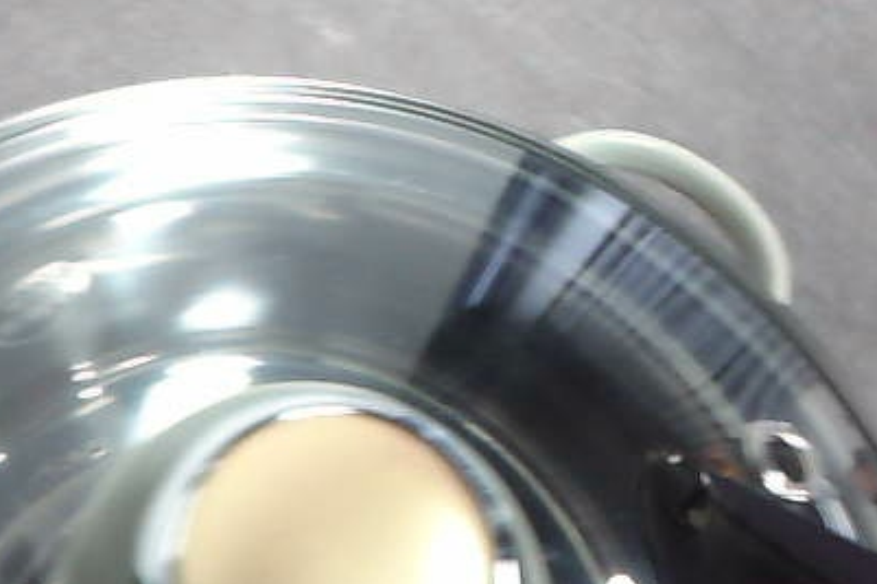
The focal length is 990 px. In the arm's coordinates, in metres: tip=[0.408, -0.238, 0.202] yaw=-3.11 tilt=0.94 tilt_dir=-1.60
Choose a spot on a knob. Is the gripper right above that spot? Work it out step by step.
Knob: pixel (335, 576)
Spot straight below the gripper: (306, 481)
Offset right in the image ≈ 0.003 m
Offset up in the image ≈ -0.013 m
Image right, in the arm's axes = (cos(yaw), sin(yaw)) = (cos(-3.11), sin(-3.11)) = (-1.000, -0.032)
Image up, in the arm's axes = (-sin(yaw), cos(yaw)) = (0.032, -1.000)
Move = offset right × image right + offset up × image up = 0.003 × (-1.000, -0.032) + (-0.013) × (0.032, -1.000) = (-0.003, 0.013) m
New position = tip + move = (0.408, -0.238) + (-0.003, 0.013) = (0.405, -0.225) m
Distance to move = √((-0.003)² + 0.013²) = 0.013 m
Lined up (within 0.02 m)? 0.013 < 0.02, so yes
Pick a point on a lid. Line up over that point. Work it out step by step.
Lid: pixel (141, 239)
Spot straight below the gripper: (306, 481)
Offset right in the image ≈ -0.033 m
Offset up in the image ≈ 0.080 m
Image right, in the arm's axes = (cos(yaw), sin(yaw)) = (cos(-3.11), sin(-3.11)) = (-1.000, -0.032)
Image up, in the arm's axes = (-sin(yaw), cos(yaw)) = (0.032, -1.000)
Move = offset right × image right + offset up × image up = -0.033 × (-1.000, -0.032) + 0.080 × (0.032, -1.000) = (0.036, -0.079) m
New position = tip + move = (0.408, -0.238) + (0.036, -0.079) = (0.444, -0.317) m
Distance to move = √(0.036² + (-0.079)²) = 0.087 m
Lined up already (within 0.02 m)? 0.087 ≥ 0.02, so no
